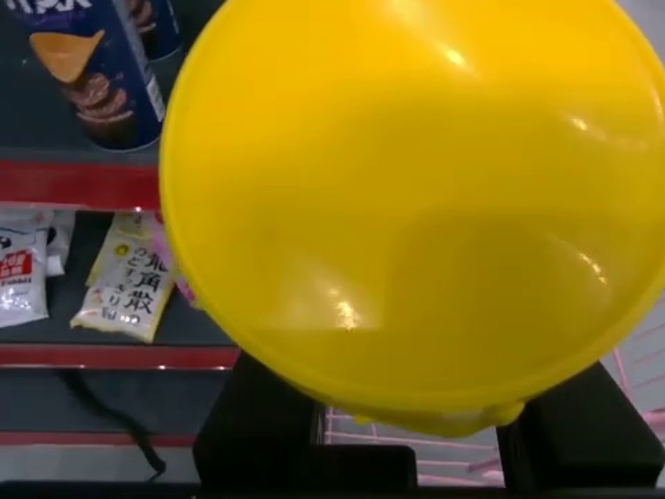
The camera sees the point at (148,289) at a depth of 76.7 centimeters.
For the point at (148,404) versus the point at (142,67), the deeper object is the point at (148,404).
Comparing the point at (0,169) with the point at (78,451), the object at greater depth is the point at (78,451).
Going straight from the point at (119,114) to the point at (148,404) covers 90.0 centimeters.
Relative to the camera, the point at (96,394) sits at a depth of 110.1 centimeters.
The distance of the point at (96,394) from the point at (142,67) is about 97.0 centimeters.
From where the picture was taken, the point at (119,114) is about 35.7 centimeters away.
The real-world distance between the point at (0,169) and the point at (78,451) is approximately 96.0 centimeters.
